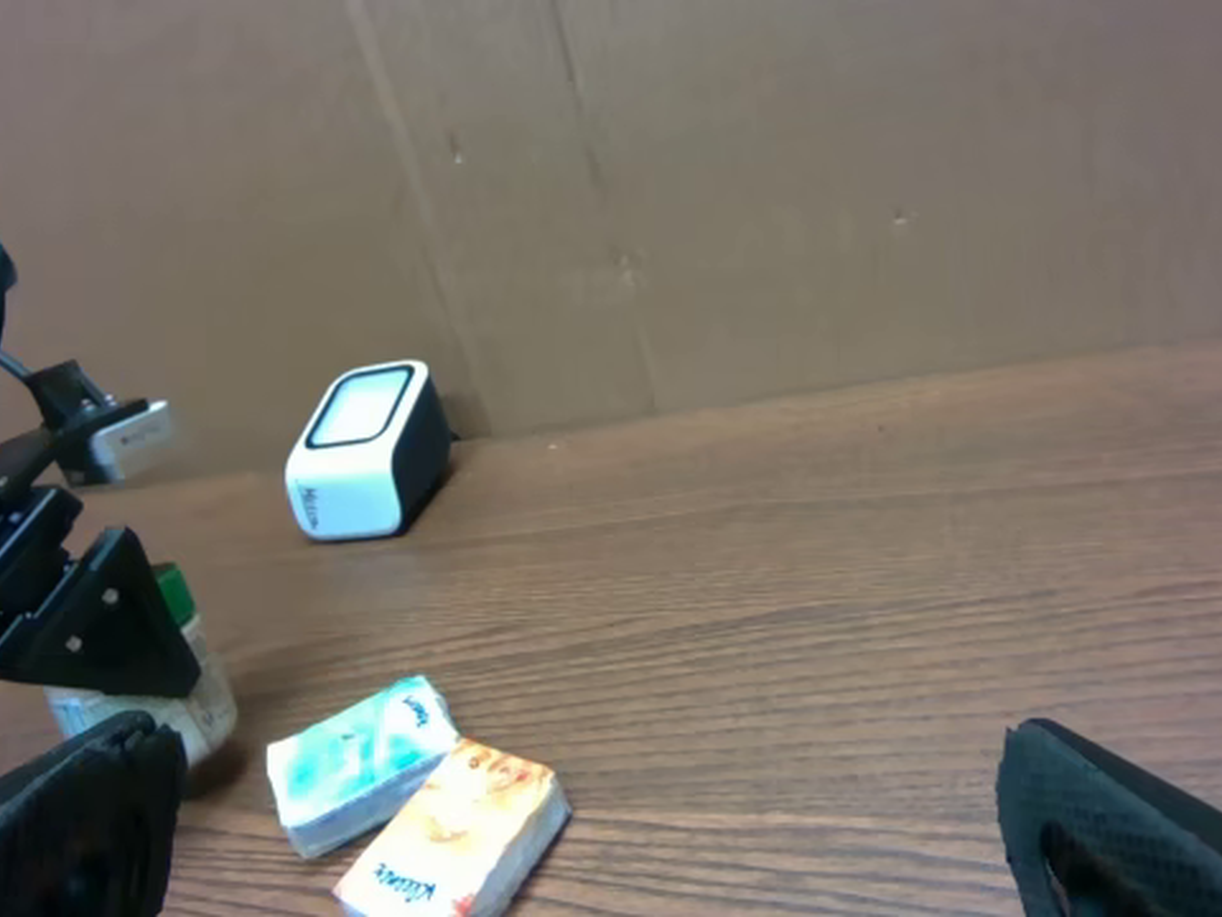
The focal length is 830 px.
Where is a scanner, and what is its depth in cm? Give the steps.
Pixel: (362, 452)
Edge pixels: (289, 457), (449, 445)
Size in the image = sqrt((449 - 289)^2 + (457 - 445)^2) = 160 px
Real size: about 11.9 cm
Depth = focal length * real size / size in the image = 830 * 11.9 / 160 = 61.7 cm
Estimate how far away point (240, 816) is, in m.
0.37
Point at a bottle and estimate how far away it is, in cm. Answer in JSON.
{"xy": [207, 717], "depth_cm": 36.1}
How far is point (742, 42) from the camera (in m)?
0.53
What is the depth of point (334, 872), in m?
0.33
